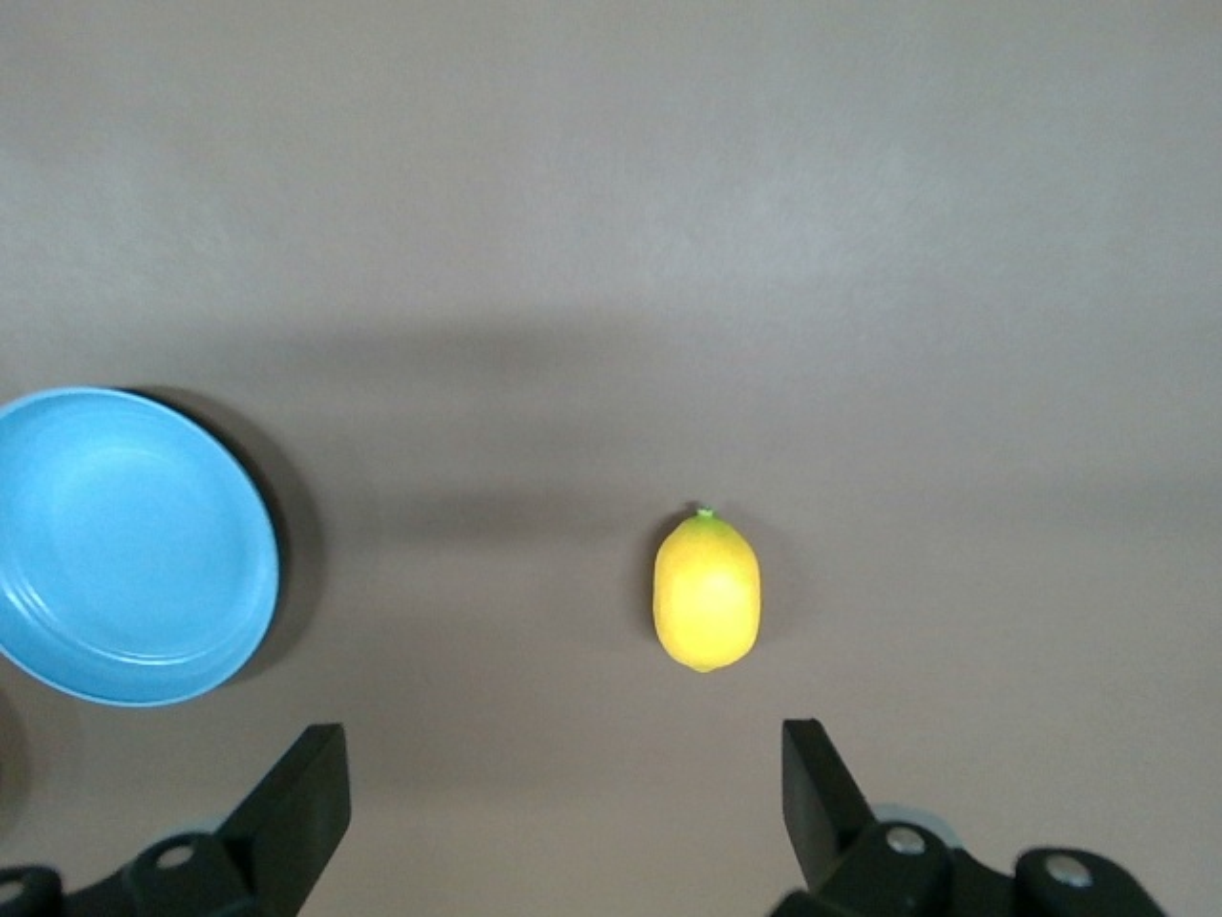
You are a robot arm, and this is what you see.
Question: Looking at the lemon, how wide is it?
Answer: About 0.057 metres.

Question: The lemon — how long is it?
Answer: About 0.089 metres.

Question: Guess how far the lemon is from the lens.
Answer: About 0.383 metres.

